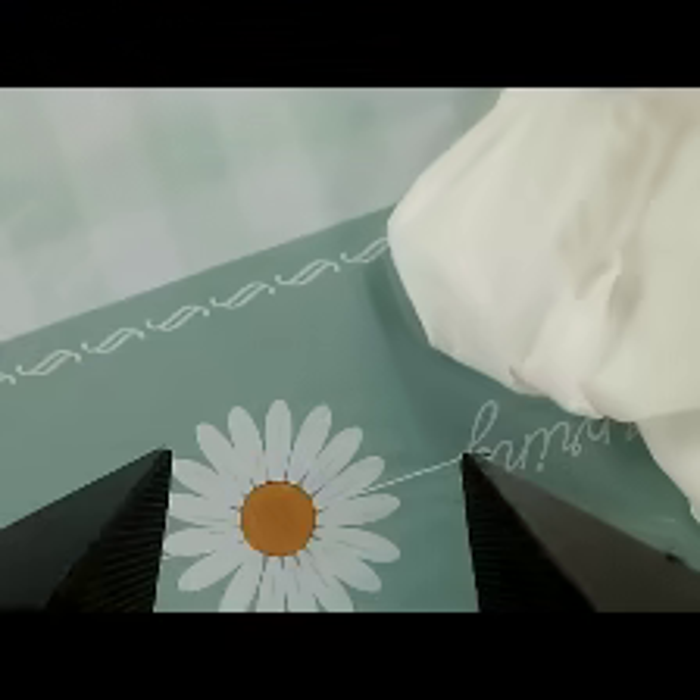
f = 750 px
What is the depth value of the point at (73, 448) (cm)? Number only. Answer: 37.7
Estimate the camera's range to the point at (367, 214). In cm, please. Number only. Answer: 38.0
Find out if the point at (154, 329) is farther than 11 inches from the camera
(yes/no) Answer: yes
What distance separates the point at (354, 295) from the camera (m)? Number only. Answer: 0.379
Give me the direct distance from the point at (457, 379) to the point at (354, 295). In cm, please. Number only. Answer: 6.7
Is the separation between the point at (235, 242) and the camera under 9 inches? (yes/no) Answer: no
